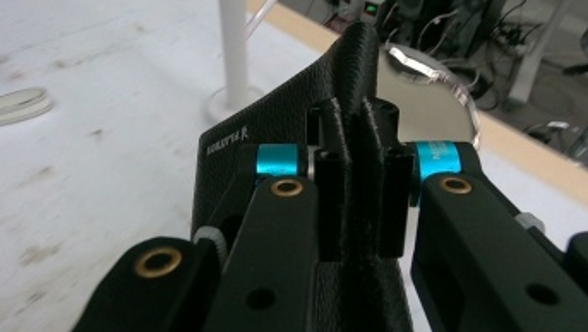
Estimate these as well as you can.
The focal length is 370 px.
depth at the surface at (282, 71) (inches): 16.2
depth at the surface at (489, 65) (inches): 61.7
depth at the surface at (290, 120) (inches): 5.7
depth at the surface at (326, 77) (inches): 5.5
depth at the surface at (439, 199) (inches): 2.8
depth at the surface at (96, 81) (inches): 15.1
